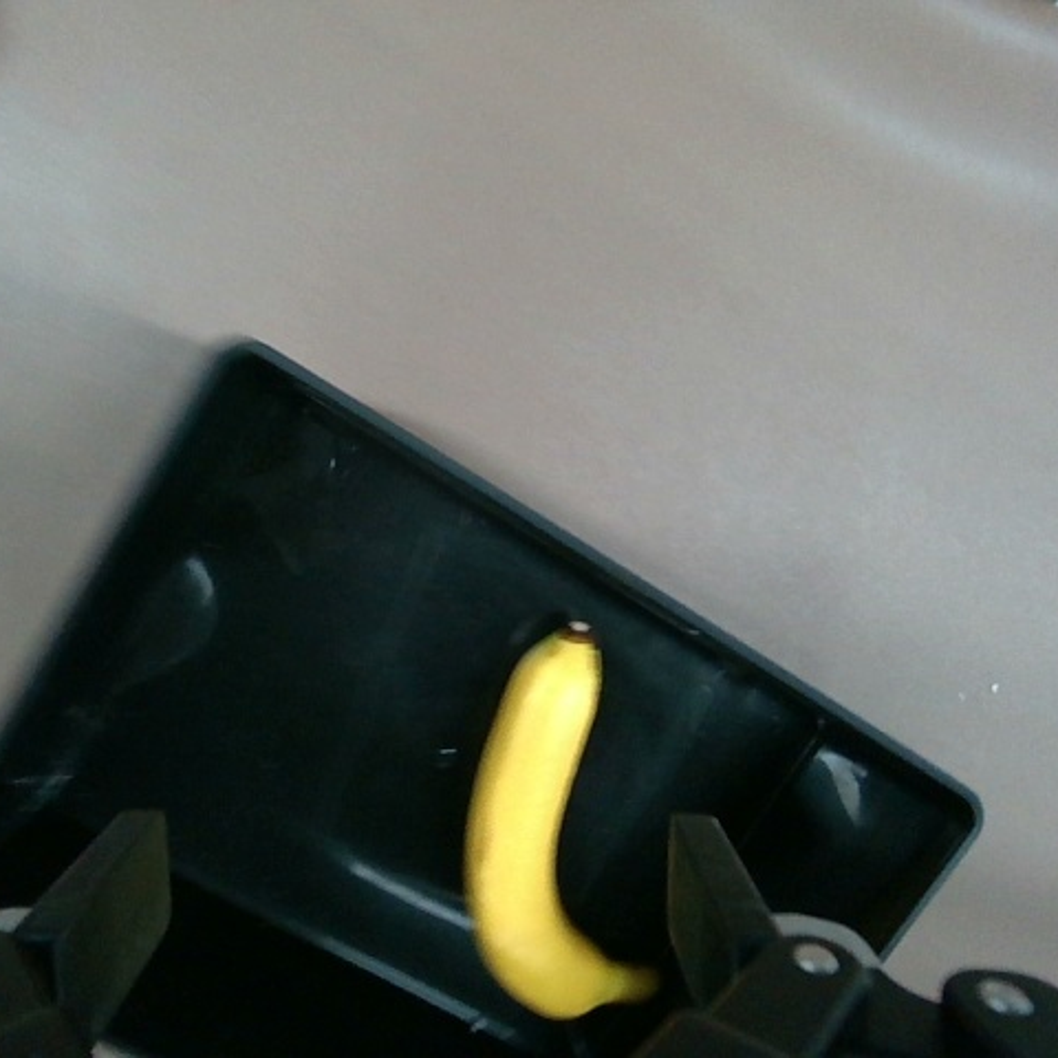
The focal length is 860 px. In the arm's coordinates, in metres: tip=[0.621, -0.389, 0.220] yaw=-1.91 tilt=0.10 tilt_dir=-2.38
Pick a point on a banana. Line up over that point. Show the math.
Banana: pixel (536, 953)
Spot straight below the gripper: (404, 613)
Offset right in the image ≈ 0.052 m
Offset up in the image ≈ -0.145 m
Image right, in the arm's axes = (cos(yaw), sin(yaw)) = (cos(-1.91), sin(-1.91)) = (-0.333, -0.943)
Image up, in the arm's axes = (-sin(yaw), cos(yaw)) = (0.943, -0.333)
Move = offset right × image right + offset up × image up = 0.052 × (-0.333, -0.943) + (-0.145) × (0.943, -0.333) = (-0.154, -0.001) m
Target = tip + move = (0.621, -0.389) + (-0.154, -0.001) = (0.467, -0.390) m
Distance to move = √((-0.154)² + (-0.001)²) = 0.154 m
Already lined up (within 0.02 m)? 0.154 ≥ 0.02, so no
